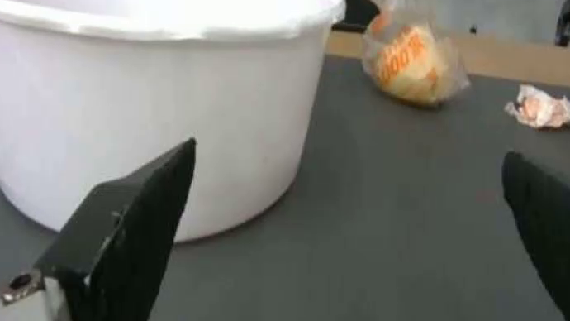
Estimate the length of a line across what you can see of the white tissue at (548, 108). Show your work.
Physical size ≈ 3.3 cm
Edge pixels: (542, 128), (552, 98)
Size in pixels = √((552 - 542)² + (128 - 98)²) = 32 px
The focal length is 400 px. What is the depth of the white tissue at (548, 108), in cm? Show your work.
Depth = focal length × physical size / size in pixels = 400 × 3.3 / 32 = 41.2 cm
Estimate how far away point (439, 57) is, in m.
0.39
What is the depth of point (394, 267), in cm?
22.1
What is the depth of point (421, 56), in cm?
38.7
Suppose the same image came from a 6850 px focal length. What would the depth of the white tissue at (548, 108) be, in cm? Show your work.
Depth = focal length × physical size / size in pixels = 6850 × 3.3 / 32 = 706.4 cm
